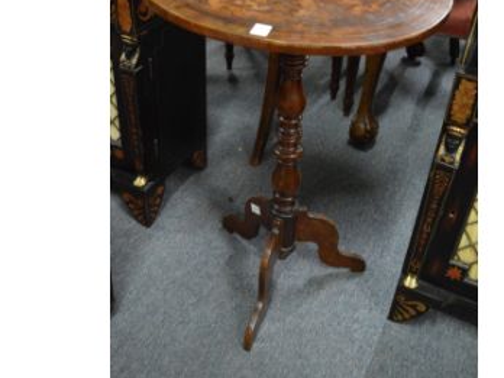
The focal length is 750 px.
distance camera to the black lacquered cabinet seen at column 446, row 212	1.46 metres
